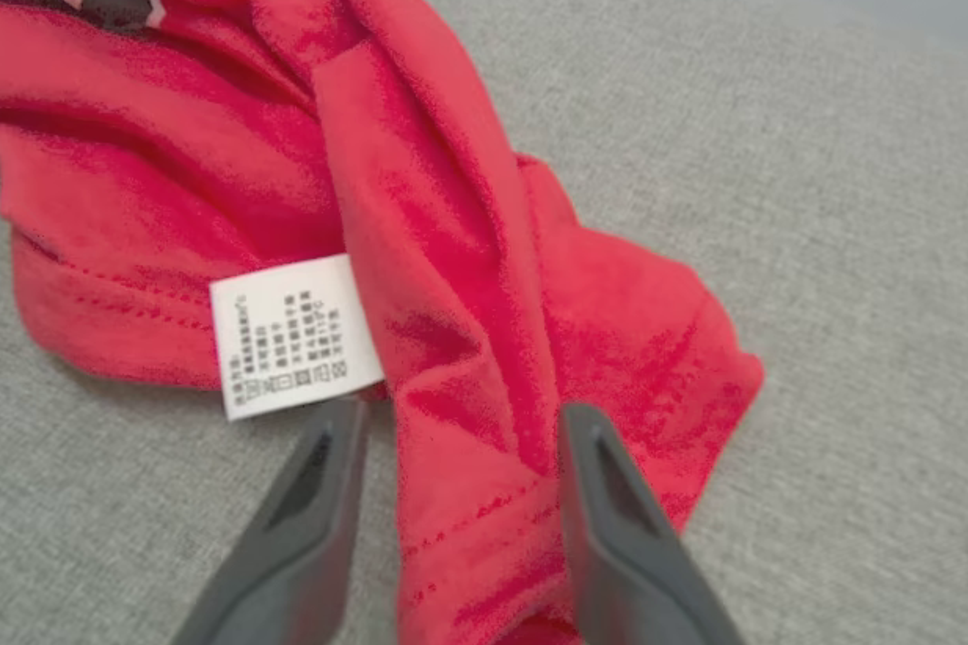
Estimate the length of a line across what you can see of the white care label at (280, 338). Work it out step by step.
Physical span: about 2.6 cm
Edge pixels: (218, 353), (364, 318)
Span in the image = sqrt((364 - 218)^2 + (353 - 318)^2) = 150 px
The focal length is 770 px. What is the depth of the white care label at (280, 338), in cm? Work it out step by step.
Depth = focal length * physical span / span in the image = 770 * 2.6 / 150 = 13.3 cm
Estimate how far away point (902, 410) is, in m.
0.154
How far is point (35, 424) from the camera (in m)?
0.136
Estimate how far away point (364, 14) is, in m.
0.165
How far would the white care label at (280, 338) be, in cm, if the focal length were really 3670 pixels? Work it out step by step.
Depth = focal length * physical span / span in the image = 3670 * 2.6 / 150 = 63.6 cm
